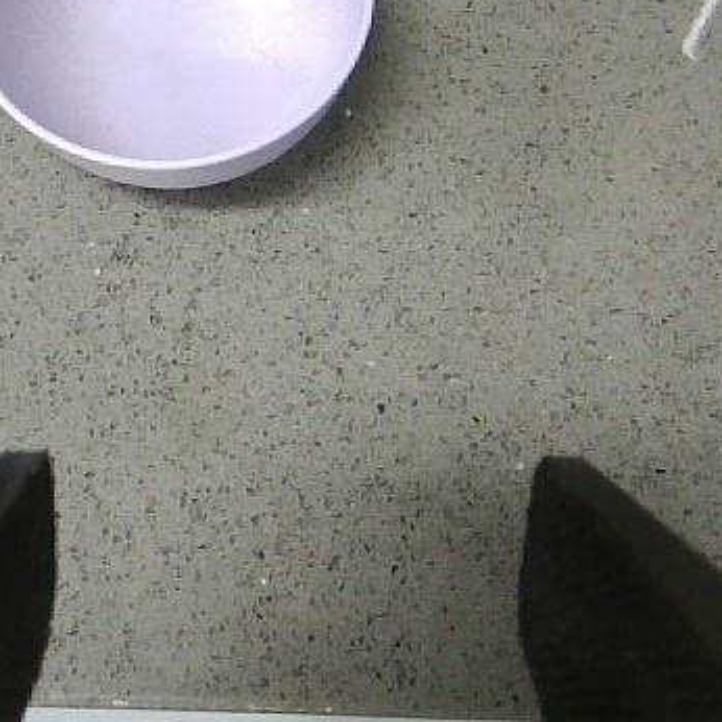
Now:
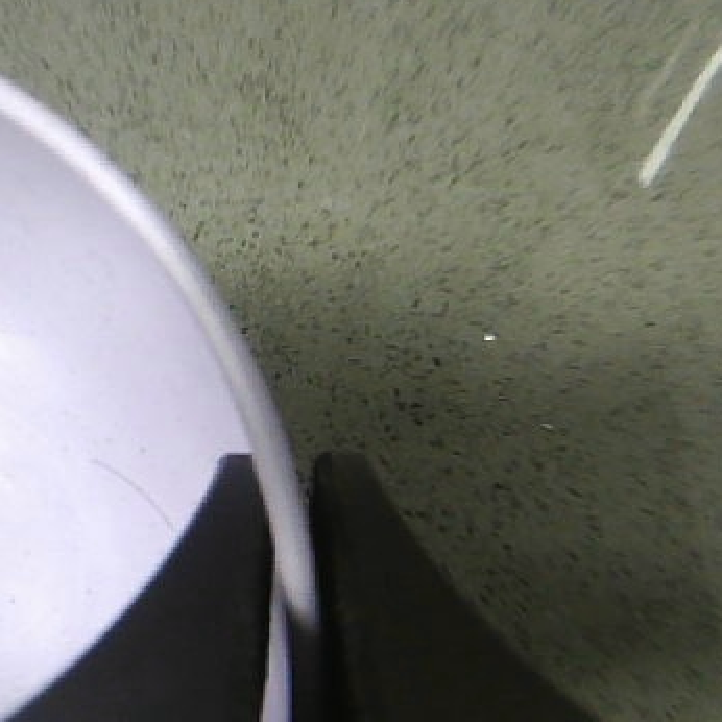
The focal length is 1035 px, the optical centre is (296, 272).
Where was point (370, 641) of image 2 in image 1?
on the gripper
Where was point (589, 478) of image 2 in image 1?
[608, 142]
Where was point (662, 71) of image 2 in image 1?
out of view
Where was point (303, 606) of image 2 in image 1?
moved
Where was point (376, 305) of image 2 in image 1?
[436, 2]
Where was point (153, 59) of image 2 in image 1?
out of view
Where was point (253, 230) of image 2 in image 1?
out of view
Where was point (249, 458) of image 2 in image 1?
on the gripper
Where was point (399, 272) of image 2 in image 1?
out of view
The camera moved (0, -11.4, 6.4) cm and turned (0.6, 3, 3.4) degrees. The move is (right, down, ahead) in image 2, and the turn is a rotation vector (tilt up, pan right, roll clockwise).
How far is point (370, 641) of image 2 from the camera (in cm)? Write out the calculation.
Match in image 1: it moves with the camera, so can't triangulate
Estimated depth ≈ 7.9 cm
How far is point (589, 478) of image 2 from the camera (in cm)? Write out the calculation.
Match in image 1: (608, 142)
Lens distortion: small
Corrected for the turn = (608, 142) rotated by (-0.6, -3, -3.4) degrees = (542, 138)
Shift in y = 138 − 478 = -340 px
Pixels from centre = 138 − 272 = -134 px
Depth = (focal length × move down − pixels from centre × move ahead) / shift = (1035 × (-11.4) − (-134) × 6.4) / (-340) = (-11799 − (-857.6)) / (-340) = -10941.4 / (-340) = 32.2 cm
